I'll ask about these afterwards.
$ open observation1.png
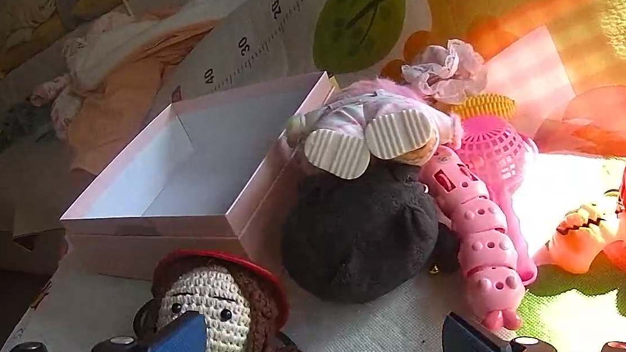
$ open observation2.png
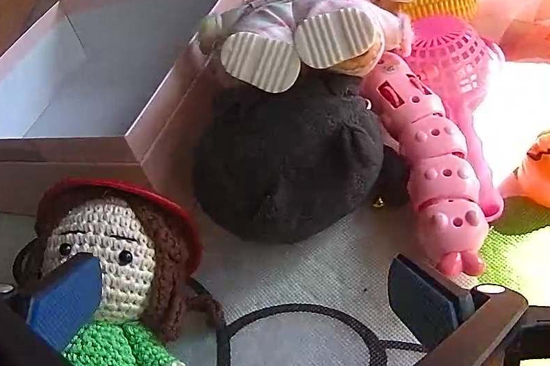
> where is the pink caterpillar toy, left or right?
right
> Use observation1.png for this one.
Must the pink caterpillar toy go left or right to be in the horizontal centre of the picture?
left
